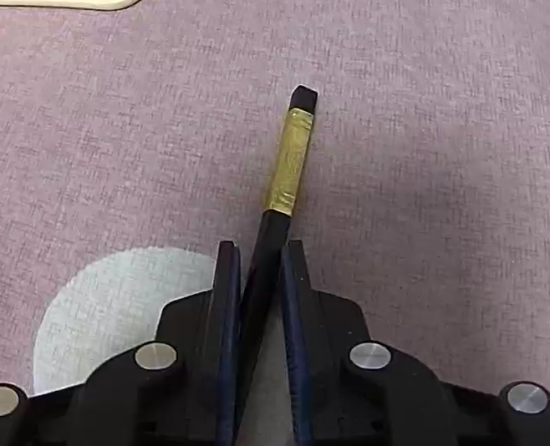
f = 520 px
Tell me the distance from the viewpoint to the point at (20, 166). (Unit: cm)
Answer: 15.1 centimeters
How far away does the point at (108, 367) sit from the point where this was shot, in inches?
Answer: 3.2 inches
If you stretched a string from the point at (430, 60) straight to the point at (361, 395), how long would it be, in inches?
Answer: 4.7 inches
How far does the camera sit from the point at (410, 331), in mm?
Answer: 128 millimeters
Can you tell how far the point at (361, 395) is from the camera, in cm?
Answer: 8.2 centimeters
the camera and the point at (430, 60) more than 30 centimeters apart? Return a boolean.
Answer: false
